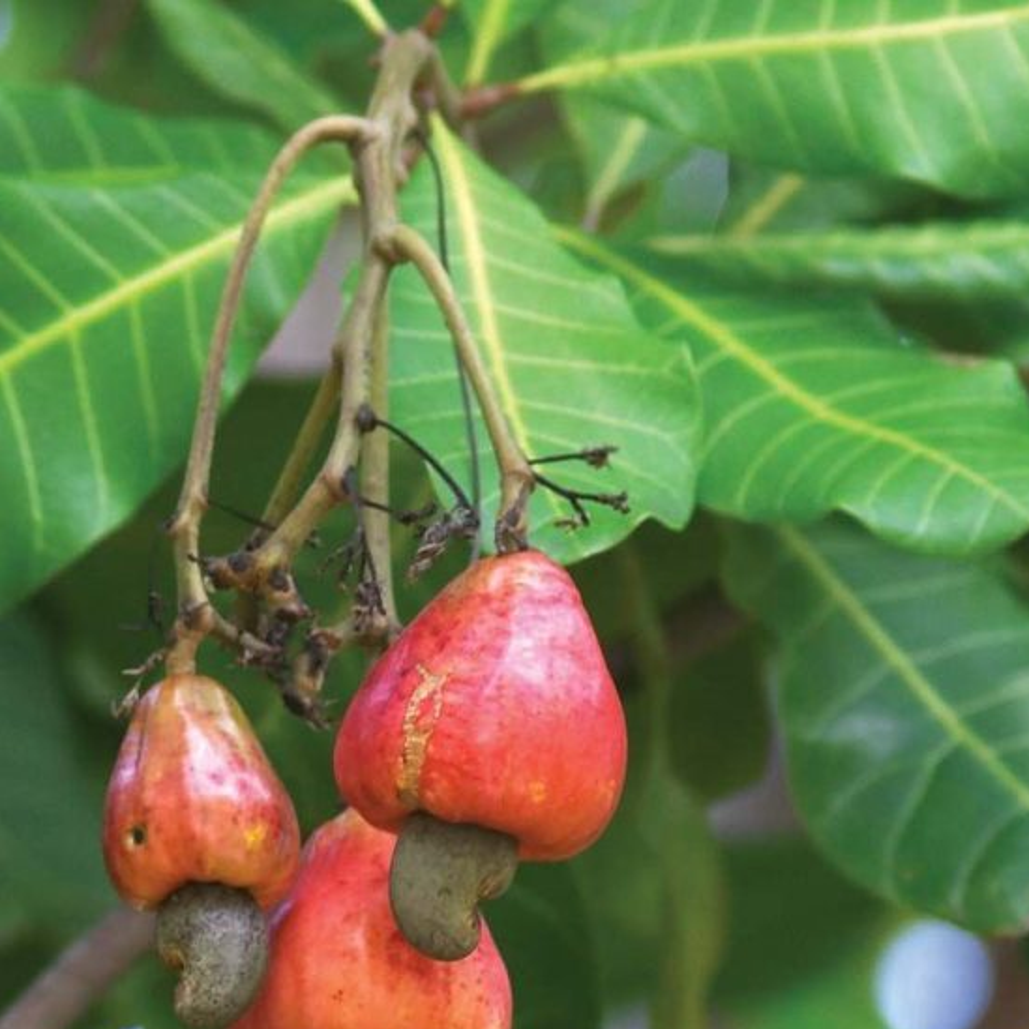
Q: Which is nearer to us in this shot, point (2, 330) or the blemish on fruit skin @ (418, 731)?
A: the blemish on fruit skin @ (418, 731)
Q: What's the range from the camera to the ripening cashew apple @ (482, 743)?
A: 62.8 centimeters
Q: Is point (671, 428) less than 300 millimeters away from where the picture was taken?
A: no
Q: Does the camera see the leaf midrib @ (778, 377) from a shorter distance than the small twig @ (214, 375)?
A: no
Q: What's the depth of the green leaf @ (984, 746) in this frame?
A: 92.7 centimeters
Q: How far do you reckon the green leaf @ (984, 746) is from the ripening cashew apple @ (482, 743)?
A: 32.0 centimeters
